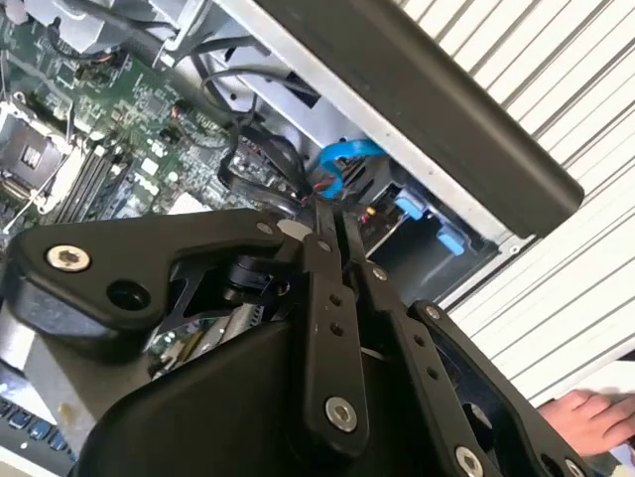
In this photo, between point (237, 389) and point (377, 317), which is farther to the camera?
point (377, 317)

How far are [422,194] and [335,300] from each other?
13.1 centimetres

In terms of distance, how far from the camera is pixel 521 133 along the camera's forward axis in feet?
0.600

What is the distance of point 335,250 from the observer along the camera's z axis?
0.124m

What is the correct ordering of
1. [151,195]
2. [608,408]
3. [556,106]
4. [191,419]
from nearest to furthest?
[191,419]
[556,106]
[151,195]
[608,408]

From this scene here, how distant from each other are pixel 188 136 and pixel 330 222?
25.0cm

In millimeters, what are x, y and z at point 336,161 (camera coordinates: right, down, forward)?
(14, -50, 260)

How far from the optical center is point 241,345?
0.258 feet

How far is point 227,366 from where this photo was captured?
7.2cm

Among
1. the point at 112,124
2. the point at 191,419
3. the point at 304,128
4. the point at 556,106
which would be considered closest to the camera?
the point at 191,419

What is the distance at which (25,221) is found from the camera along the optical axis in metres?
0.408

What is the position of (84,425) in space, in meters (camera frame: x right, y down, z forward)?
(-0.037, 0.030, 0.061)

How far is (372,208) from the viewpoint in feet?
0.710

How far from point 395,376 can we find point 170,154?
32.9 centimetres

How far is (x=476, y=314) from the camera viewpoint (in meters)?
0.414

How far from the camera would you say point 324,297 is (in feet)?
0.303

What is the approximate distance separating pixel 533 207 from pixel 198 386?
181 mm

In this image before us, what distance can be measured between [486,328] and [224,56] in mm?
365

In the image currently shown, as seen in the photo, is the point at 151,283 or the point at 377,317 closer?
the point at 151,283

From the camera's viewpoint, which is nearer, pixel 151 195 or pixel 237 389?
pixel 237 389

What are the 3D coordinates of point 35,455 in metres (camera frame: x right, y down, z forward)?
(-0.255, 0.198, 0.353)

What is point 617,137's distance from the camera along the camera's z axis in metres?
0.321
